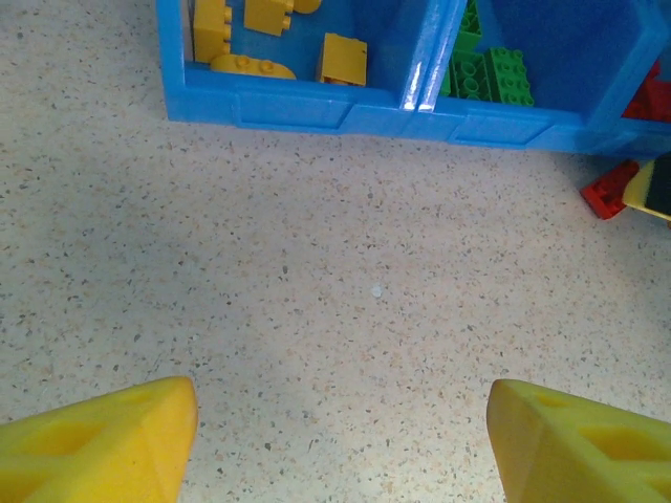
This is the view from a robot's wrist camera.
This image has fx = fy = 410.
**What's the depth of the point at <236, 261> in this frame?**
25.9 centimeters.

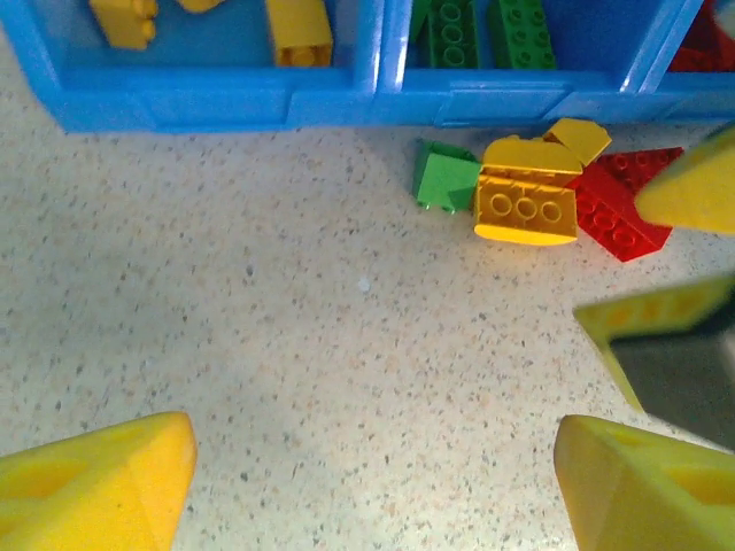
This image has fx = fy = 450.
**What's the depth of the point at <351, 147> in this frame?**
27.3 centimeters.

